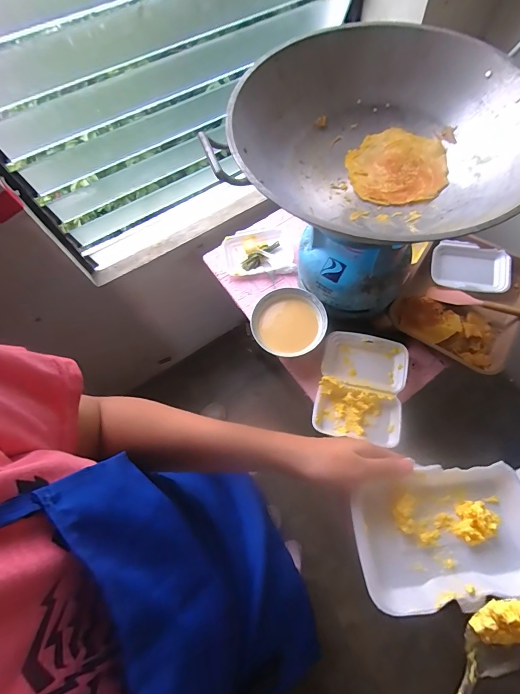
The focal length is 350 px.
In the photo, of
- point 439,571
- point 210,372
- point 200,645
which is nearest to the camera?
point 200,645

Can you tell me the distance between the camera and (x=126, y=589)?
216 mm

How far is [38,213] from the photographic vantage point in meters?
0.71

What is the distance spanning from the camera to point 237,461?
0.37 m

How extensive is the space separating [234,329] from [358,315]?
32.76 inches

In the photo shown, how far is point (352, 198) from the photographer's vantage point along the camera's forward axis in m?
0.56

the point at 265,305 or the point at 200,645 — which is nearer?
the point at 200,645

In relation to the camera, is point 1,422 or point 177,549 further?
point 177,549

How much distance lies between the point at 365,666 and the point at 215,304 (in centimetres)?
122.6

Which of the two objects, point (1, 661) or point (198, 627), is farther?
point (198, 627)

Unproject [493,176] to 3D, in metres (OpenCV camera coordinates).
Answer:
(0.354, -0.259, 0.486)

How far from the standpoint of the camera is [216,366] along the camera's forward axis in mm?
1501

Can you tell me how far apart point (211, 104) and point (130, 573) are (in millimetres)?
872

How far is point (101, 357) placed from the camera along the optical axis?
4.168 ft

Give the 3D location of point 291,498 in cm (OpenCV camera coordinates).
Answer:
(11.2, 51.9, 124.5)

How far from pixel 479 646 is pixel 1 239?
0.93 meters

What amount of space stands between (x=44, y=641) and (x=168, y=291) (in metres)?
1.00

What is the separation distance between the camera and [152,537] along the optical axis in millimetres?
267

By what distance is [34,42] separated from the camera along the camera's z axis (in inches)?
19.04

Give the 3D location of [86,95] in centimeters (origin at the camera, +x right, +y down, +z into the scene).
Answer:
(-31.5, -46.1, 61.5)

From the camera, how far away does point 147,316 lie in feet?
3.91

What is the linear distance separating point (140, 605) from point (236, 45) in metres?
0.97

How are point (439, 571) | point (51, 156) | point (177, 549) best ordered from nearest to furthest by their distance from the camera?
point (177, 549)
point (439, 571)
point (51, 156)
